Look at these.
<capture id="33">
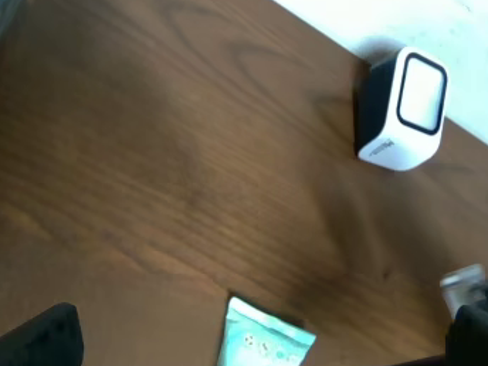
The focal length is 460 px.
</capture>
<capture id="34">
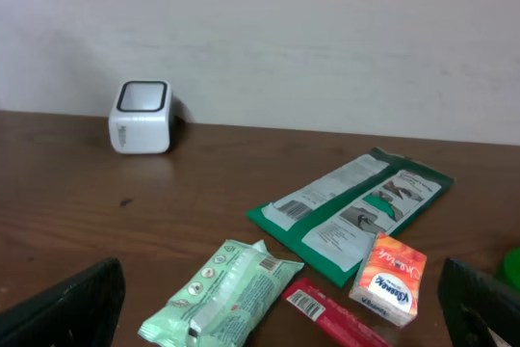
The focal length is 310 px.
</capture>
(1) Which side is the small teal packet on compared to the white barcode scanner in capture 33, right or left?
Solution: left
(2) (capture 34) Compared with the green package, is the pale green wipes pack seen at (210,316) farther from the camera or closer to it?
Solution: closer
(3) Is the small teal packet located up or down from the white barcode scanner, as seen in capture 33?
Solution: down
